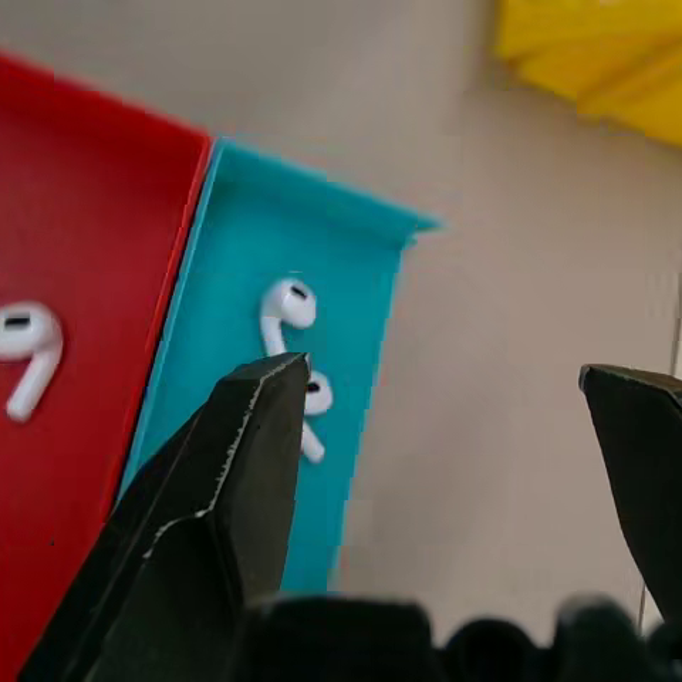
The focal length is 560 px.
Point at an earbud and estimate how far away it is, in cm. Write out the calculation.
Location: (22, 330)
Edges: (10, 305), (42, 392)
Apparent span = sqrt((42 - 10)**2 + (392 - 305)**2) = 93 px
Actual span ~ 2.4 cm
Depth = focal length * actual span / apparent span = 560 * 2.4 / 93 = 14.5 cm
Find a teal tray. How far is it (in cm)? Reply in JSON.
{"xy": [273, 220], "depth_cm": 17.6}
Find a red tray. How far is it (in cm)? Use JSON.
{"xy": [125, 183], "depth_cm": 15.7}
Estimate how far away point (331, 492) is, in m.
0.184
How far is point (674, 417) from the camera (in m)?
0.073
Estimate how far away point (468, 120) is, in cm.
22.3
